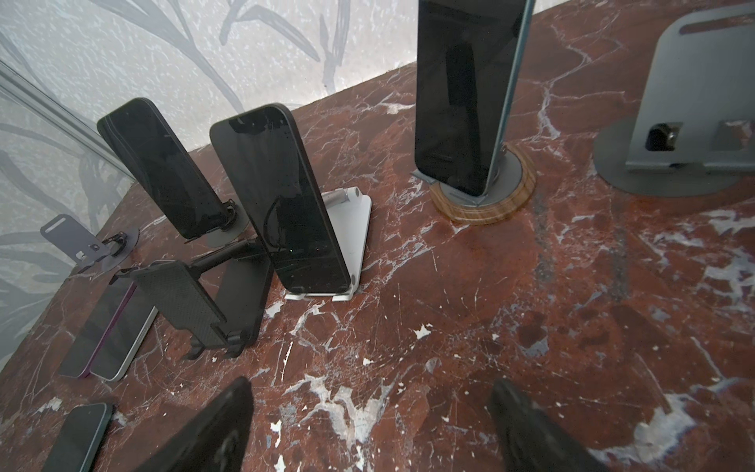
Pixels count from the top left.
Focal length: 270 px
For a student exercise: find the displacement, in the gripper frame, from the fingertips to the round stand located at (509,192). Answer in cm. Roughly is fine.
right 13 centimetres, up 2 centimetres and forward 16 centimetres
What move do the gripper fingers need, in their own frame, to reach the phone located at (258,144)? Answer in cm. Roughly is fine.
left 7 centimetres, up 6 centimetres and forward 13 centimetres
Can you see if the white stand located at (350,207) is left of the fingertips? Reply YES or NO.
YES
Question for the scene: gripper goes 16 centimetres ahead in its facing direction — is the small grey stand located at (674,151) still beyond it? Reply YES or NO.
NO
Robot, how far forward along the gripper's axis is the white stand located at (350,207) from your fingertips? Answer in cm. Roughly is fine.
21 centimetres
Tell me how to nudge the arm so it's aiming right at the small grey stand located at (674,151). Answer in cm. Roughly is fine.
right 20 centimetres and up 6 centimetres
